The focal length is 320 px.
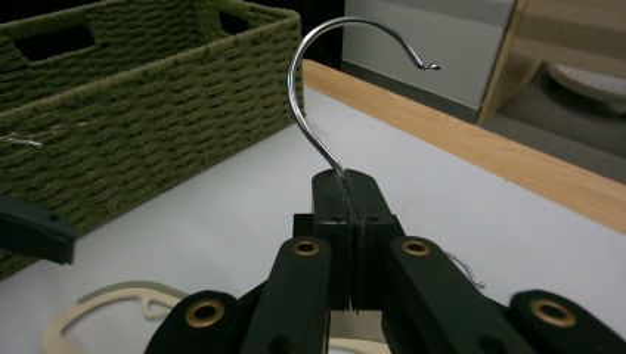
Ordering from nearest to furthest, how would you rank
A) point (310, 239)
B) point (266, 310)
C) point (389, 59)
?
point (266, 310) → point (310, 239) → point (389, 59)

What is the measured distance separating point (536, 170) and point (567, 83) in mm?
1500

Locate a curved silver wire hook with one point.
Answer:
[293, 81]

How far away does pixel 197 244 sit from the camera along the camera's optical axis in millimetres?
270

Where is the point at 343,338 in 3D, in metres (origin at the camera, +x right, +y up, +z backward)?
(0.020, -0.104, -0.206)

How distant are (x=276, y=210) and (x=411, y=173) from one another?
0.137 meters

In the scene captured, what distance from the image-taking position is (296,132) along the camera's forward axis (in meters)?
0.381

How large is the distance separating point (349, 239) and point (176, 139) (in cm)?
26.2

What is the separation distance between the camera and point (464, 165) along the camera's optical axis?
0.322 metres

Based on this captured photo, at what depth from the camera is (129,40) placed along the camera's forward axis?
44.8 centimetres

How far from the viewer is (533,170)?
0.341 m

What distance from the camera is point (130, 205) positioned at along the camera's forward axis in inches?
11.73

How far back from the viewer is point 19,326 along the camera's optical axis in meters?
0.226

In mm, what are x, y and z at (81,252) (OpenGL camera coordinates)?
(-195, -65, -269)

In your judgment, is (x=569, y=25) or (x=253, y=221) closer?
(x=253, y=221)

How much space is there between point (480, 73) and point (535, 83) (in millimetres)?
586

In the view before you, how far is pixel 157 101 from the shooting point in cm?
27.0
